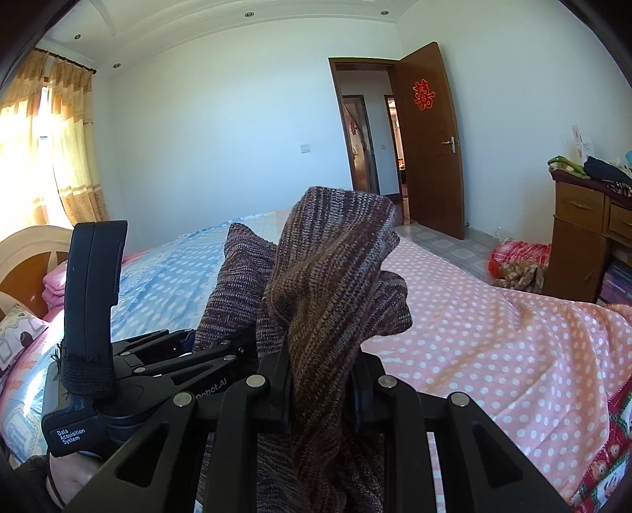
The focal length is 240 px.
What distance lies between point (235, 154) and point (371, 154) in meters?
2.654

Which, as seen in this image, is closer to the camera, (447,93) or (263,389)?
(263,389)

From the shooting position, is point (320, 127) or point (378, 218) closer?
point (378, 218)

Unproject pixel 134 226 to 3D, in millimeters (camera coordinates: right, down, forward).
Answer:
(-2062, -510, 2105)

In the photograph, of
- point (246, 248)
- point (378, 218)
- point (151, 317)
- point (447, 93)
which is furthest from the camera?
point (447, 93)

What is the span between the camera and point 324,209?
0.113m

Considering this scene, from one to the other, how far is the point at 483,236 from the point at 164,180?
3.206 metres

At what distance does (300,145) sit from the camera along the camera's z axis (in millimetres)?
2205

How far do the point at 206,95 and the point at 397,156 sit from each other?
3404mm

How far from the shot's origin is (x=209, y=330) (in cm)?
15.9

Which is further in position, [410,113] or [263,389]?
[410,113]

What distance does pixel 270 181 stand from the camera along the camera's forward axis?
2.286m

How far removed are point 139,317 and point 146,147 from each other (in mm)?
2334

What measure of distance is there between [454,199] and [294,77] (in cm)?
203.8

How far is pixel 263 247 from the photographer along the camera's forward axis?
0.204 metres

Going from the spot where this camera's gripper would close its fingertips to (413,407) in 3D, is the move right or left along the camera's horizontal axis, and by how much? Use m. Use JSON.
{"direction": "right", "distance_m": 0.028}

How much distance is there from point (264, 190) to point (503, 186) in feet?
7.272

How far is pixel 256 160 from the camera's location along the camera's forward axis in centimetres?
218.1

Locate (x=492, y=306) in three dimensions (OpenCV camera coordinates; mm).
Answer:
(297, 60, 334)

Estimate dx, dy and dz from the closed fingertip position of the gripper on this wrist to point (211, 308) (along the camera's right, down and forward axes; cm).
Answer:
(-8.1, -0.9, 3.7)

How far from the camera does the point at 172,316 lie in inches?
20.42

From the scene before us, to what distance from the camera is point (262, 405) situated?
0.222 ft

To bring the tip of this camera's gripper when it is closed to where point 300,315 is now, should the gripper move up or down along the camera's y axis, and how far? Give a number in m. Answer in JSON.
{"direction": "up", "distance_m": 0.019}

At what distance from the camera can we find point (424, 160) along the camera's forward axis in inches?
89.33

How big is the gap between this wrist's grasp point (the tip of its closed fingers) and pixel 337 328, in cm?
5.0

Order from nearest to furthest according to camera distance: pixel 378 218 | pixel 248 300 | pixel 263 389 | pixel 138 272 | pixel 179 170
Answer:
pixel 263 389 < pixel 378 218 < pixel 248 300 < pixel 138 272 < pixel 179 170

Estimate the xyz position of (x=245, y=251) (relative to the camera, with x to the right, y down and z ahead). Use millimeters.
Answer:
(-60, -17, 195)
